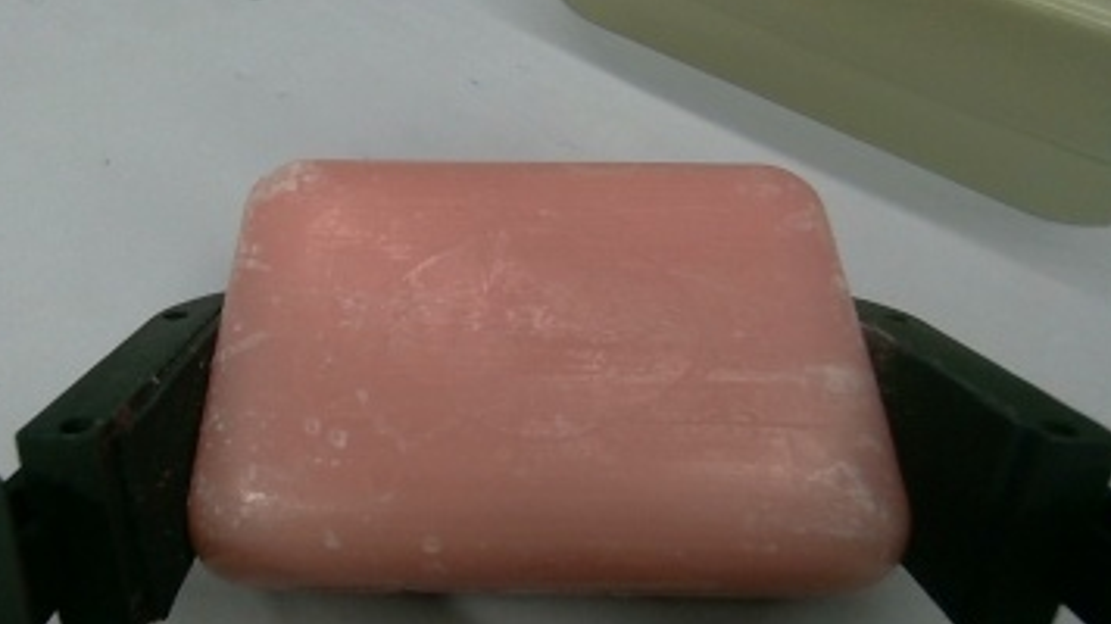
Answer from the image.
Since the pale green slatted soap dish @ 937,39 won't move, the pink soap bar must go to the right in the image to meet it.
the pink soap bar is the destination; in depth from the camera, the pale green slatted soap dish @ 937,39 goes closer
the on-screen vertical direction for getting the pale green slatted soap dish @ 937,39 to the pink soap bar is down
